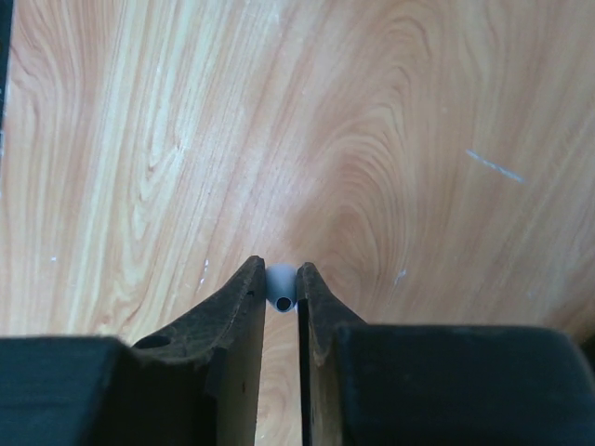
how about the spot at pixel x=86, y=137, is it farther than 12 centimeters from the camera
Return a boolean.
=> True
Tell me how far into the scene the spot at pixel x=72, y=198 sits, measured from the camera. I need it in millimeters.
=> Somewhere near 193 millimeters.
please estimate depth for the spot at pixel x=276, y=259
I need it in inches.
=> I'd estimate 7.0 inches.
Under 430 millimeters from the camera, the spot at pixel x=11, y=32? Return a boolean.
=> True
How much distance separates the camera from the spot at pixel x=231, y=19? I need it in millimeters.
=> Roughly 153 millimeters.
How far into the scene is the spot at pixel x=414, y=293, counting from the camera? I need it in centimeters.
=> Looks like 16.6 centimeters.
